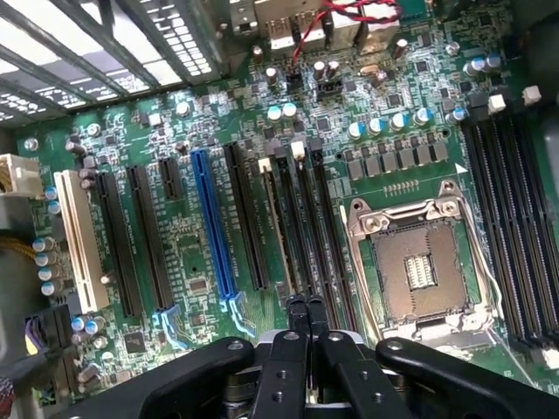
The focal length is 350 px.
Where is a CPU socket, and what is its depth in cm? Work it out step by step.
Location: (419, 263)
Endpoints: (407, 204), (434, 337)
Size in the image = sqrt((434 - 407)^2 + (337 - 204)^2) = 136 px
Real size: about 8.1 cm
Depth = focal length * real size / size in the image = 350 * 8.1 / 136 = 20.8 cm
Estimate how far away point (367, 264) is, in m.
0.21
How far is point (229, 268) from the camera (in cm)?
20.8
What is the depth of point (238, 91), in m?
0.21
